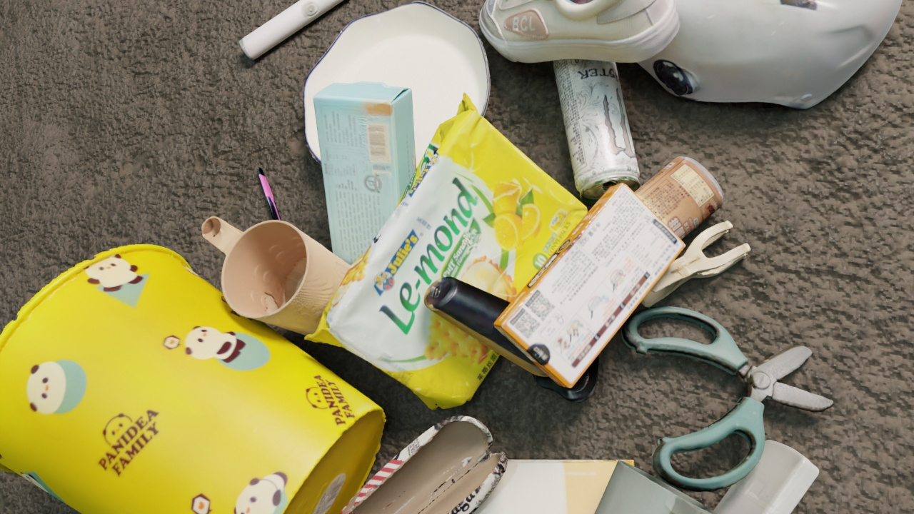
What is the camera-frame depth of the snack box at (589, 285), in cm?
51.9
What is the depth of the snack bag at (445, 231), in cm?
57.6
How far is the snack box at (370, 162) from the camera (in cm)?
60.9
